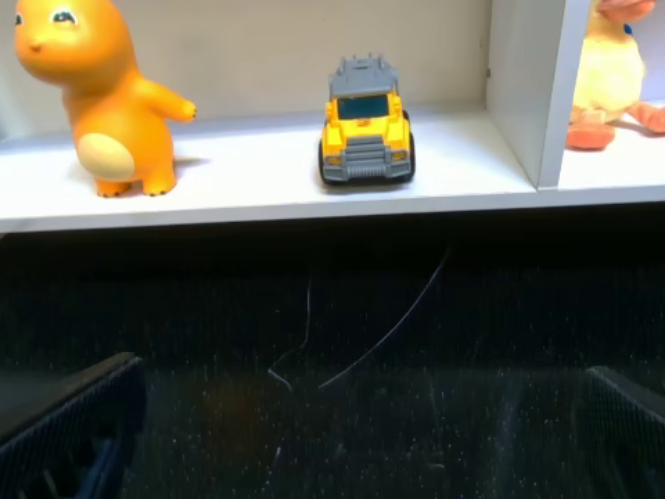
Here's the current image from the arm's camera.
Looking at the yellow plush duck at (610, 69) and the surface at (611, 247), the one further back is the surface at (611, 247).
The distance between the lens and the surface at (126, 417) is 9.3 centimeters.
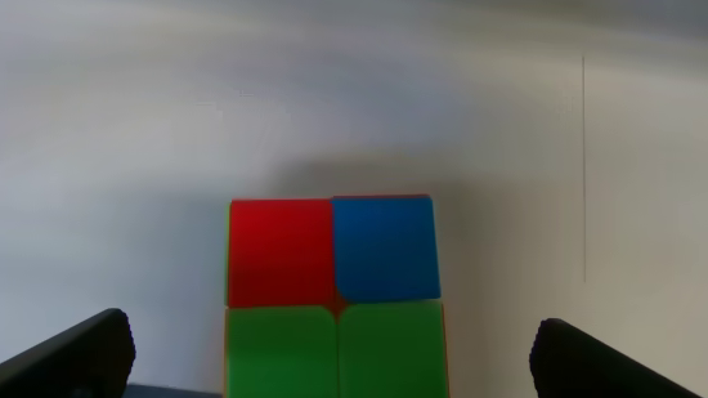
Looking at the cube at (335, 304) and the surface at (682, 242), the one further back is the surface at (682, 242).
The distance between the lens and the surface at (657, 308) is 16.5 centimeters.
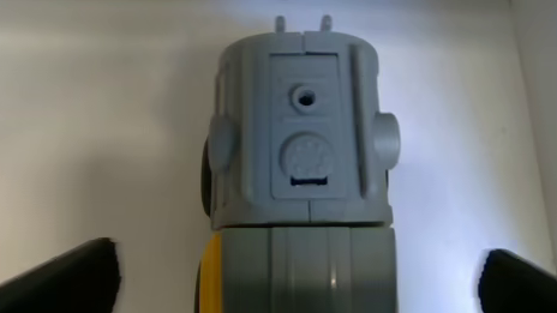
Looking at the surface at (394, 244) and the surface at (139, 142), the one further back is the surface at (139, 142).
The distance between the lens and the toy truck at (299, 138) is 8.8 centimeters.
